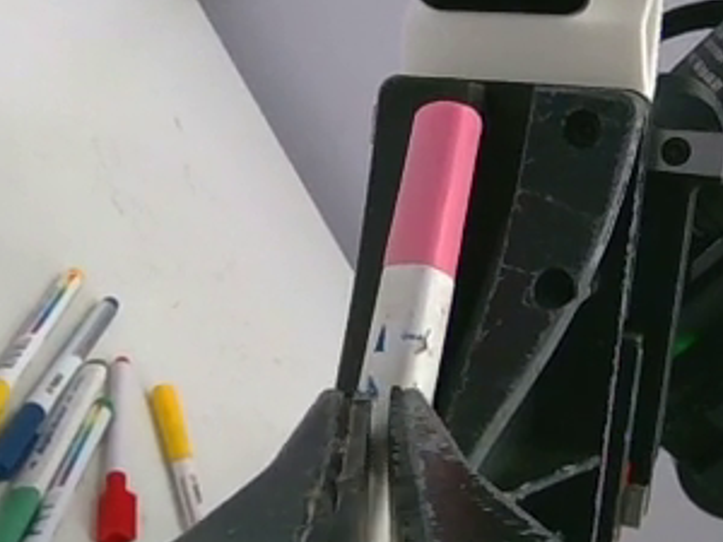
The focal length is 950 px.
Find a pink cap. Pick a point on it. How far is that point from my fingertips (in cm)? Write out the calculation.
Where the fingertips would meet: at (377, 413), depth ~ 14.9 cm
Pink cap: at (449, 131), depth ~ 16.4 cm
Forward = object depth - fingertip depth = 16.4 - 14.9 = 1.5 cm
Right of the fingertips ~ 1.2 cm
Down from the fingertips ~ -4.7 cm
Distance = sqrt(forward**2 + right**2 + down**2) = sqrt(1.5**2 + 1.2**2 + (-4.7)**2) = 5.1 cm
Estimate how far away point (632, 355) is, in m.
0.20
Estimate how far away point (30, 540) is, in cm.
34.9
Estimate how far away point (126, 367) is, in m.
0.46
